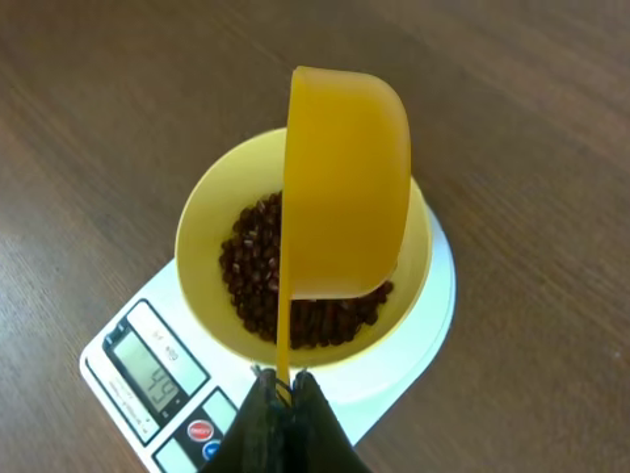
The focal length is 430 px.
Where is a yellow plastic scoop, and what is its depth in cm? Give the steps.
Pixel: (345, 162)
Edge pixels: (283, 225), (403, 230)
Apparent size = √((403 - 283)² + (230 - 225)²) = 120 px
True size ≈ 2.8 cm
Depth = focal length · true size / apparent size = 430 · 2.8 / 120 = 10.0 cm
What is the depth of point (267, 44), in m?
0.354
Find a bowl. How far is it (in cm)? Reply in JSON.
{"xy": [244, 176], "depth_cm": 23.2}
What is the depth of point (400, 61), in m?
0.328
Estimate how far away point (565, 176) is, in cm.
27.7
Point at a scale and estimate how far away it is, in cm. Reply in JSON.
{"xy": [168, 381], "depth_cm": 24.9}
